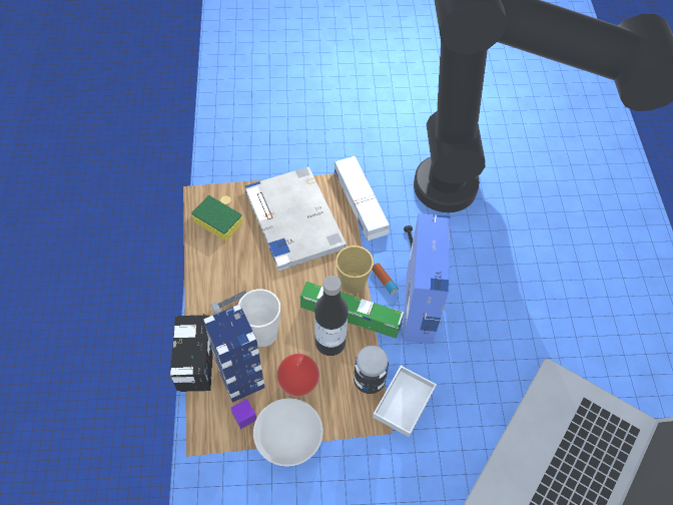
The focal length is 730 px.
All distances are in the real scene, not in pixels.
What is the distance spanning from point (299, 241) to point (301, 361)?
0.971 ft

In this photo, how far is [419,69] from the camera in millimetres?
1834

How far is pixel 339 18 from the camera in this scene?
6.327ft

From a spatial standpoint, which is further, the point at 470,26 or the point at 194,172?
the point at 194,172

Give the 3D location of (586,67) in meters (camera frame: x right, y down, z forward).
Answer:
(0.415, -0.307, 1.221)

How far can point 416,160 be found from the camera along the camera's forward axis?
5.507 ft

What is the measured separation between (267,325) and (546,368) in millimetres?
536

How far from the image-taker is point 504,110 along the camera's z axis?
1766 mm

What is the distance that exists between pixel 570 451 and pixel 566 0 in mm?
1249

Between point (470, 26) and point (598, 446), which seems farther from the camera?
point (598, 446)

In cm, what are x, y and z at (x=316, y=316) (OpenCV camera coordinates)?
(-3.5, 11.3, 130.8)

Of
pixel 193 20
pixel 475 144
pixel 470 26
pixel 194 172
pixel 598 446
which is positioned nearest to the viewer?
pixel 470 26

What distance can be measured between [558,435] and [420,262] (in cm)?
40.7

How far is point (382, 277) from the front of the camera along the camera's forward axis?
58.72 inches

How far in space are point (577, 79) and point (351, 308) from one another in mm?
882

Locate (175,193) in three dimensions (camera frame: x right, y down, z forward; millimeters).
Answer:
(-517, -188, 2363)

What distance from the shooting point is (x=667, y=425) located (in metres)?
1.311

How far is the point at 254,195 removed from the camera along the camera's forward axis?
1.594 metres

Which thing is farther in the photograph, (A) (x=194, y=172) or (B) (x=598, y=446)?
(A) (x=194, y=172)

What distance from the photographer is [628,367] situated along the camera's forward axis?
1.417 m

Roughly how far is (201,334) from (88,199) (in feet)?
3.860

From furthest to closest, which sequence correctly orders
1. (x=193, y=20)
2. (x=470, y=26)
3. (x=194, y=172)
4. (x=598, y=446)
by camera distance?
(x=193, y=20)
(x=194, y=172)
(x=598, y=446)
(x=470, y=26)

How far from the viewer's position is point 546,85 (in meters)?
1.812
